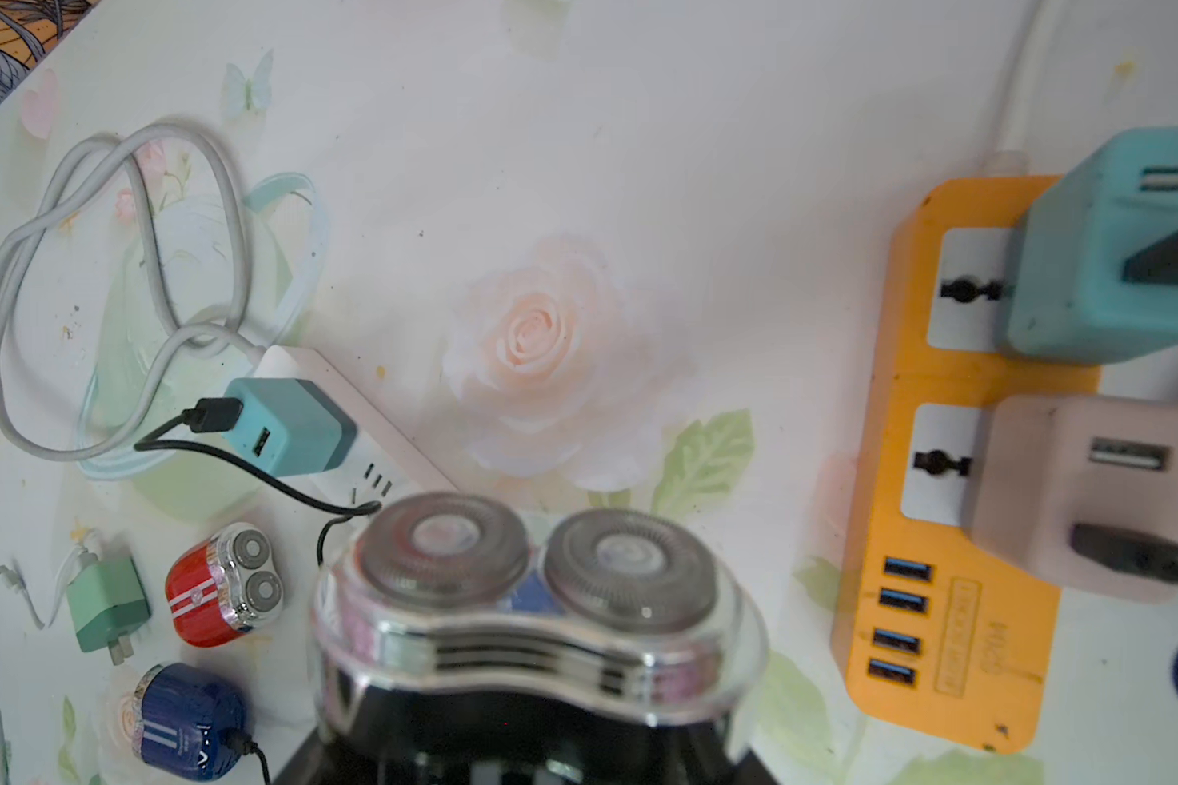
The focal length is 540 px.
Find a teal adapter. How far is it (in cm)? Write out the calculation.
Position in the image: (291, 432)
Endpoints: (290, 378), (290, 476)
Size in the image = 476 - 378 = 98 px
Physical size ≈ 4.4 cm
Depth = focal length · physical size / size in the image = 540 · 4.4 / 98 = 24.2 cm
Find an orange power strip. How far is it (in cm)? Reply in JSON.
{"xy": [942, 645], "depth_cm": 16.7}
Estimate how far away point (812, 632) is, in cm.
20.7
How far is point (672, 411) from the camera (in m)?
0.23
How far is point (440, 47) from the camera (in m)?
0.27
